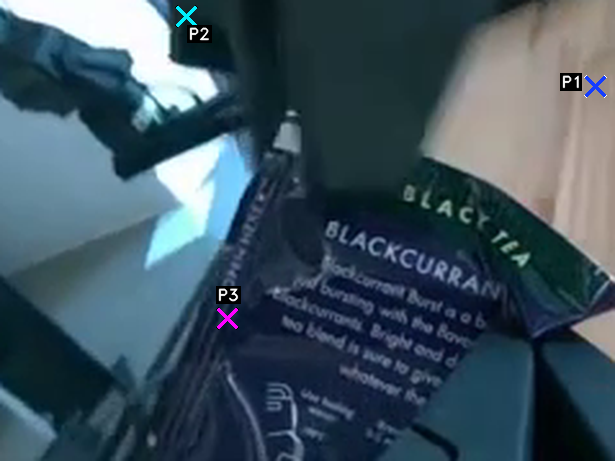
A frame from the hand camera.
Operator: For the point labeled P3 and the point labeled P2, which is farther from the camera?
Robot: The point labeled P2
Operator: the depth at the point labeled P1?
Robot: 46.5 centimeters
